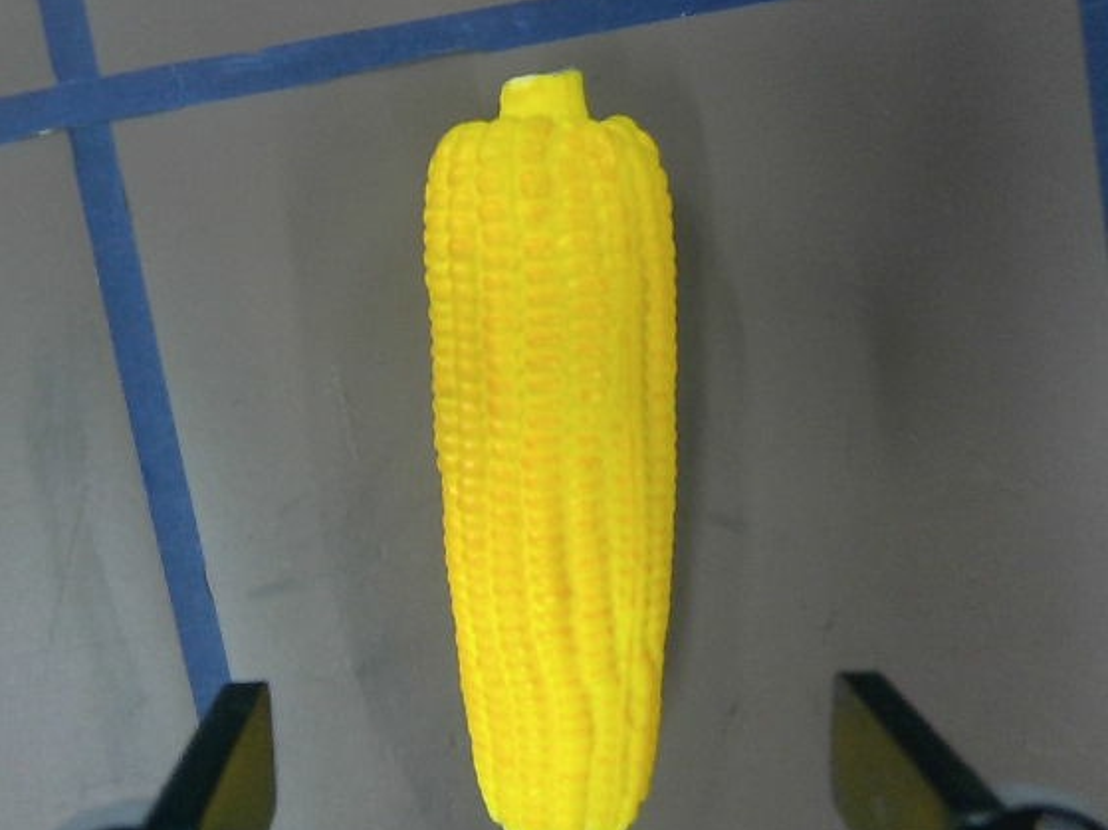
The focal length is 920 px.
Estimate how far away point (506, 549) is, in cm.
17.8
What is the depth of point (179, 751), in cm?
22.1
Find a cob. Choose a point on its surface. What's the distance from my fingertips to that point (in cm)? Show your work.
Where the fingertips would meet: pixel (545, 696), depth ≈ 16.0 cm
Cob: pixel (554, 484), depth ≈ 17.4 cm
Forward = object depth − fingertip depth = 17.4 − 16.0 = 1.4 cm
Right of the fingertips ≈ 0.3 cm
Down from the fingertips ≈ -3.5 cm
Distance = √(forward² + right² + down²) = √(1.4² + 0.3² + (-3.5)²) = 3.8 cm
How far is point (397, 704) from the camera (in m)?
0.222
